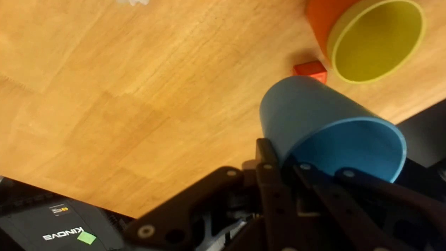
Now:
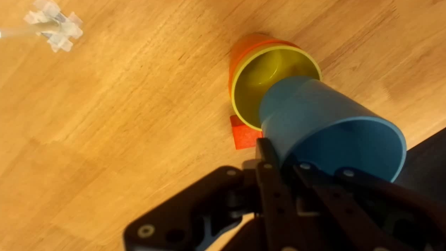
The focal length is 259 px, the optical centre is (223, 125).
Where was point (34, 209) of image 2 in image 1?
[104, 153]
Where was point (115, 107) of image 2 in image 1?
[185, 59]
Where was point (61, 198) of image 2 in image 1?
[128, 144]
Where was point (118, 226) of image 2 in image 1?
[176, 166]
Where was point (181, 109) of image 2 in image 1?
[248, 60]
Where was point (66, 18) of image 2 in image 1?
out of view
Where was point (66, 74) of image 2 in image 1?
[141, 28]
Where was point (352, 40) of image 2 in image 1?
out of view
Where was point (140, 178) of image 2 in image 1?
[200, 125]
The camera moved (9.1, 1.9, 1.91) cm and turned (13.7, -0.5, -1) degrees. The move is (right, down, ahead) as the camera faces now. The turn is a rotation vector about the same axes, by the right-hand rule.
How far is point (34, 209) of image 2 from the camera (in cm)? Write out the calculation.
In image 1: (104, 153)
Lens distortion: small
With the camera's turn undone = (104, 153) rotated by (-13.7, 0.5, 1) degrees = (99, 216)
Disparity in x = 99 − 34 = 65 px
Pixels from centre = 99 − 223 = -124 px
Depth = (focal length × move right − pixels from centre × move ahead) ÷ disparity = (259 × 9.1 − (-124) × 1.91) ÷ 65 = (2356.9 − (-236.84)) ÷ 65 = 2593.74 ÷ 65 = 39.9 cm
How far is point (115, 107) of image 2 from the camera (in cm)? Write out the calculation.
In image 1: (185, 59)
Lens distortion: small
With the camera's turn undone = (185, 59) rotated by (-13.7, 0.5, 1) degrees = (189, 122)
Disparity in x = 189 − 115 = 74 px
Pixels from centre = 189 − 223 = -34 px
Depth = (focal length × move right − pixels from centre × move ahead) ÷ disparity = (259 × 9.1 − (-34) × 1.91) ÷ 74 = (2356.9 − (-64.94)) ÷ 74 = 2421.84 ÷ 74 = 32.7 cm
